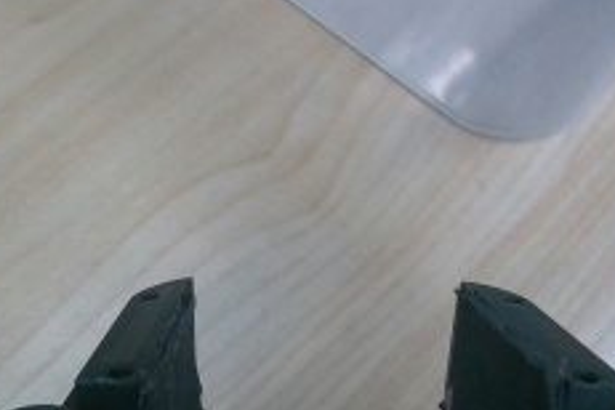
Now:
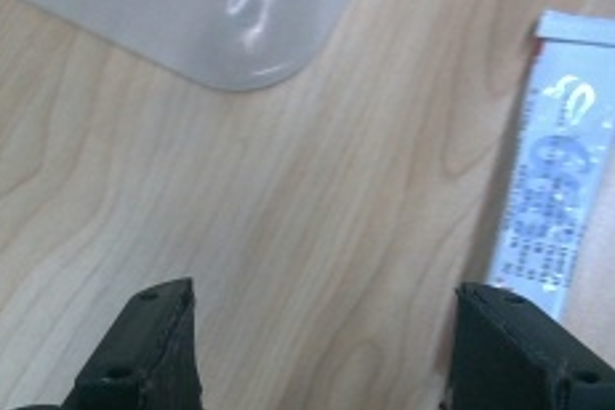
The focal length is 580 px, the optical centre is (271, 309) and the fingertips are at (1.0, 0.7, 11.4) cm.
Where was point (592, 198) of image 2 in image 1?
out of view
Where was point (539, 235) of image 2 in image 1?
out of view
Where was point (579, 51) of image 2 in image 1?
out of view
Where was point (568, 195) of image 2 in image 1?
out of view
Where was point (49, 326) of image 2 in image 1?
[236, 301]
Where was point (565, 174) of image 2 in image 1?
out of view
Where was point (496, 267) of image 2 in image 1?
out of view
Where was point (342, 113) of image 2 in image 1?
[587, 182]
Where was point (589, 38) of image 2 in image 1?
out of view
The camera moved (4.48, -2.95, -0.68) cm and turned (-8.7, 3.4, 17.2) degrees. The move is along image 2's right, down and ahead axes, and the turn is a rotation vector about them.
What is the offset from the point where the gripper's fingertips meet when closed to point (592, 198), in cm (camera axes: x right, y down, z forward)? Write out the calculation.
Same point in image 1: out of view, so can't triangulate
Depth by eye ≈ 14.9 cm
Right of the camera = (x − centre x) × depth ÷ focal length = (592 − 271) × 14.9 ÷ 580 = 8.2 cm
Down from the camera = (y − centre y) × depth ÷ focal length = (198 − 309) × 14.9 ÷ 580 = -2.9 cm
Offset = (right, down, depth) − fingertips = (8.2, -2.9, 14.9) − (1.0, 0.7, 11.4) = (7.2, -3.6, 3.5) cm
Between the fingers? no
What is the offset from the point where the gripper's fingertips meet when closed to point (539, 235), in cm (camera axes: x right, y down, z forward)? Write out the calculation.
Same point in image 1: out of view, so can't triangulate
Depth by eye ≈ 15.0 cm
Right of the camera = (x − centre x) × depth ÷ focal length = (539 − 271) × 15.0 ÷ 580 = 6.9 cm
Down from the camera = (y − centre y) × depth ÷ focal length = (235 − 309) × 15.0 ÷ 580 = -1.9 cm
Offset = (right, down, depth) − fingertips = (6.9, -1.9, 15.0) − (1.0, 0.7, 11.4) = (5.9, -2.6, 3.6) cm
Between the fingers? no
